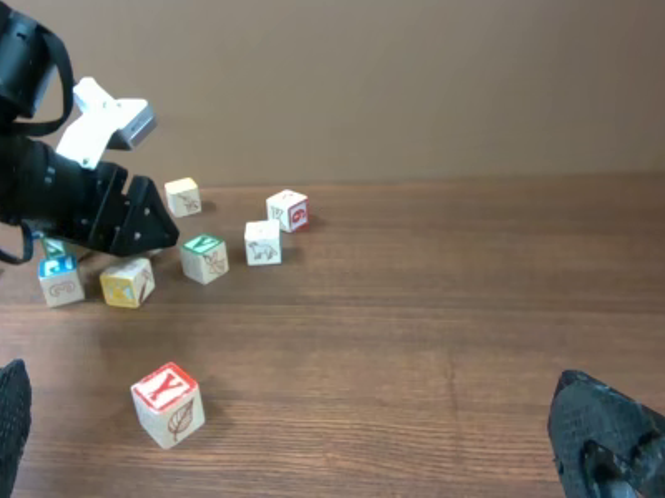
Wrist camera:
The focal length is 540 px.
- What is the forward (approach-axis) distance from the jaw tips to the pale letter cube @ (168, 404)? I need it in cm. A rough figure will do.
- approximately 16 centimeters
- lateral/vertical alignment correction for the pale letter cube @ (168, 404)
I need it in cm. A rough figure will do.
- left: 7 centimeters, then down: 16 centimeters
